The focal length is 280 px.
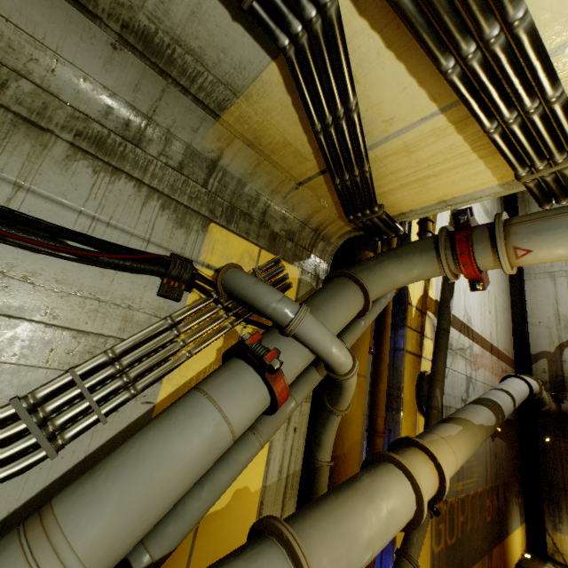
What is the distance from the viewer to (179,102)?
240cm

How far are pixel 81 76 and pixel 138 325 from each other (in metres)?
1.94

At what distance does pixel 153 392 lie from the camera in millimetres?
2312

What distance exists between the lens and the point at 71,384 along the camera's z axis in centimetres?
192

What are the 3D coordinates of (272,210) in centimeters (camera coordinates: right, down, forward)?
(-14, -86, 335)

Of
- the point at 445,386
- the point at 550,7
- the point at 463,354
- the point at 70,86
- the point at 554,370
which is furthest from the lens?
the point at 554,370

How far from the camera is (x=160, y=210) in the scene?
2.52 meters

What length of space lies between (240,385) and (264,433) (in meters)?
0.76

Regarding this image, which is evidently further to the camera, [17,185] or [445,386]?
[445,386]

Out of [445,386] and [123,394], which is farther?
[445,386]

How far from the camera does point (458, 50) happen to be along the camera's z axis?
159 centimetres

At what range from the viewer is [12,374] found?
1781mm

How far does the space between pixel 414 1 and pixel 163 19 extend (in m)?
1.53

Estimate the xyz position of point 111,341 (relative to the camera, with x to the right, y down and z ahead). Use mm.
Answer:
(-1312, 435, 2158)

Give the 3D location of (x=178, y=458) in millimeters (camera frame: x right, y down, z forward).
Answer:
(-628, 1041, 1695)

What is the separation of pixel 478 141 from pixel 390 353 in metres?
4.09

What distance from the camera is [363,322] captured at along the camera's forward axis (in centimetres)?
376

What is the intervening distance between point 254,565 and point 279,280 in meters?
2.33

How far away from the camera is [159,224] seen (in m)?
2.50

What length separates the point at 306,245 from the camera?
3.75 m

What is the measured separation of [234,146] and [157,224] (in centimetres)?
107

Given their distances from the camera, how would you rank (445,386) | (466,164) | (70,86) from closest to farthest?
(70,86), (466,164), (445,386)
